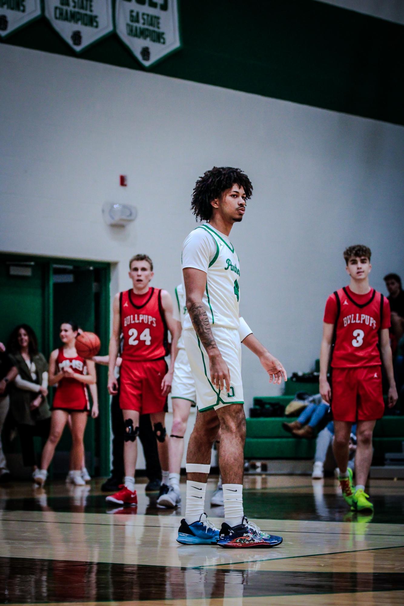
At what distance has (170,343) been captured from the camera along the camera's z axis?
12107 millimetres

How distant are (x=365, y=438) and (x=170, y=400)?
9.13 m

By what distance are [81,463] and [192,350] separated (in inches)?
374

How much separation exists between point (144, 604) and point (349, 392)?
6.19 m

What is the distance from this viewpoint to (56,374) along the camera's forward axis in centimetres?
1645

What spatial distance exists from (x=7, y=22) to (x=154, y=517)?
934 centimetres

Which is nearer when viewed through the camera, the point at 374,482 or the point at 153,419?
the point at 153,419

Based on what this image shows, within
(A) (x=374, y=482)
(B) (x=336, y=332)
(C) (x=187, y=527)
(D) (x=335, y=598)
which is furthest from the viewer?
(A) (x=374, y=482)

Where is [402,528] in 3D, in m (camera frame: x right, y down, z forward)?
(1.03, 1.16, 7.99)

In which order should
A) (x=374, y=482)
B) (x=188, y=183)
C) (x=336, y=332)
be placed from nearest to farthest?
(x=336, y=332), (x=374, y=482), (x=188, y=183)

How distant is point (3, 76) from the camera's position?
1738cm

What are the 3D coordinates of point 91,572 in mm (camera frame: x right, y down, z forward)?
(-381, 934, 5397)

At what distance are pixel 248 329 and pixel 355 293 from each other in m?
3.53

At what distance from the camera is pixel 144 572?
17.6 feet

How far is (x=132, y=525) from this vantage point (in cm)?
840

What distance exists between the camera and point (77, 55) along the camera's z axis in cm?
1840

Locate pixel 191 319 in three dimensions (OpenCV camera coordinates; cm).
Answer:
(-4, 7, 677)

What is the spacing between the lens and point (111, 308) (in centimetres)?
1905

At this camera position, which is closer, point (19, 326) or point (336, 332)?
point (336, 332)

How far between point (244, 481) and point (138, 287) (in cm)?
531

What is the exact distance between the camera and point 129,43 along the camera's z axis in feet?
62.7

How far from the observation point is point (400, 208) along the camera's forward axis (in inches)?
958

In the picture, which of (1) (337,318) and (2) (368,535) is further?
(1) (337,318)
